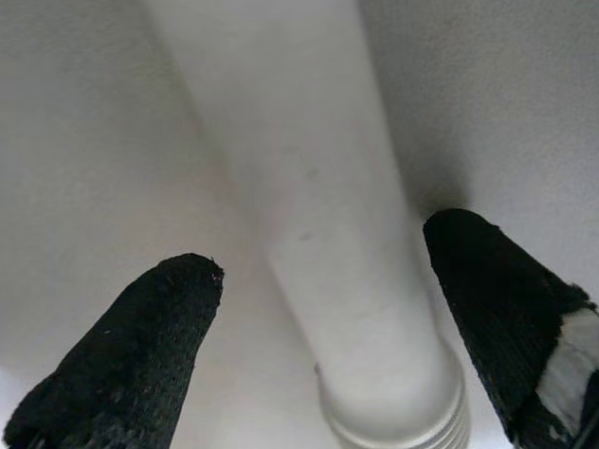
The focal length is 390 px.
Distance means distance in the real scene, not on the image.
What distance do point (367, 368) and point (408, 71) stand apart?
0.076 metres

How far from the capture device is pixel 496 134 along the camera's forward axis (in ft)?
0.298

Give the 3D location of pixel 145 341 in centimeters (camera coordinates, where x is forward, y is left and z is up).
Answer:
(6.6, 2.6, -2.0)

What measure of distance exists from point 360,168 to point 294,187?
1.5cm

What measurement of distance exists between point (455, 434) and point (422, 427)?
16 mm

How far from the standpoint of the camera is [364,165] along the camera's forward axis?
84mm

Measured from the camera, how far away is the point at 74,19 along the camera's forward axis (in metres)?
0.080

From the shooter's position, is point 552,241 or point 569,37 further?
point 552,241

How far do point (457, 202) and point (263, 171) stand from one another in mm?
53

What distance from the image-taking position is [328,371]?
11.4cm

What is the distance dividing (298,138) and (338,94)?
0.012 m

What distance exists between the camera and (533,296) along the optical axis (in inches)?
2.48

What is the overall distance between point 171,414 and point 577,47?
11.0cm

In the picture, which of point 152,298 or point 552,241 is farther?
point 552,241

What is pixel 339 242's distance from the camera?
8.8 cm

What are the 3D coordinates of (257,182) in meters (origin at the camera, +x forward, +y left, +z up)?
(0.083, 0.009, 0.009)

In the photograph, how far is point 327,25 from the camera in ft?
0.224

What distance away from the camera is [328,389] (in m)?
0.118

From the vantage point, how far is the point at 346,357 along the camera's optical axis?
0.106 metres

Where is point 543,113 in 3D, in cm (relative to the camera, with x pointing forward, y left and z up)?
(8.8, -5.6, 2.6)

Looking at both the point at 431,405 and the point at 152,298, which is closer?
the point at 152,298
